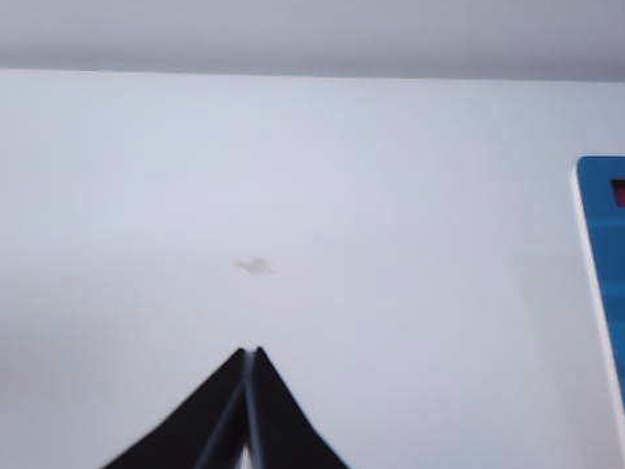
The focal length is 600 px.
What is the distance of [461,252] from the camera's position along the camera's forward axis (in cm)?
32.9

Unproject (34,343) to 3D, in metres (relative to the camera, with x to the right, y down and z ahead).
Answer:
(-0.130, 0.051, 0.272)

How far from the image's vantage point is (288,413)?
0.089 metres

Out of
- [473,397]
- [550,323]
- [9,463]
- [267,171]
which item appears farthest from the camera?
[267,171]

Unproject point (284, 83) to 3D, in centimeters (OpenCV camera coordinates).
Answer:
(-2.4, -12.8, 51.5)

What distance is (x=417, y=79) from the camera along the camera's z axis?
1.693ft

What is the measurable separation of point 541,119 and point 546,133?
0.025 metres

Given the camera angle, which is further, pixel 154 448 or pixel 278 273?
pixel 278 273

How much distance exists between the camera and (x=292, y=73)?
530 mm

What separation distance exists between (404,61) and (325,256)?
0.248 meters

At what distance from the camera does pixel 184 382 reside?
0.255 metres

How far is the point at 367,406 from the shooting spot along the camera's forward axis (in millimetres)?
244

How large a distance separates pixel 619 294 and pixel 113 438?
201 millimetres

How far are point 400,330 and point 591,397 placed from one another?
3.27 inches

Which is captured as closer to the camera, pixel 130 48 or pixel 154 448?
pixel 154 448

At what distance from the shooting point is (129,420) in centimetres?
23.7

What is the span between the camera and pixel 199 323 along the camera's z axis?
284mm

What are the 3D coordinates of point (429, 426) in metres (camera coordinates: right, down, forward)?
(0.047, 0.077, 0.238)

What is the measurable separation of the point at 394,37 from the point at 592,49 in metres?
0.152

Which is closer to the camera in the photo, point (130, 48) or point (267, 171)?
point (267, 171)

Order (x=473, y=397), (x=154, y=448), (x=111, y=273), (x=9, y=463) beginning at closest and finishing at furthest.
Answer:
(x=154, y=448) < (x=9, y=463) < (x=473, y=397) < (x=111, y=273)

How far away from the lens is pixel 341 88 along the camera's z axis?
50.7 centimetres

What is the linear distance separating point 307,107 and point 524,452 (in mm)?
321
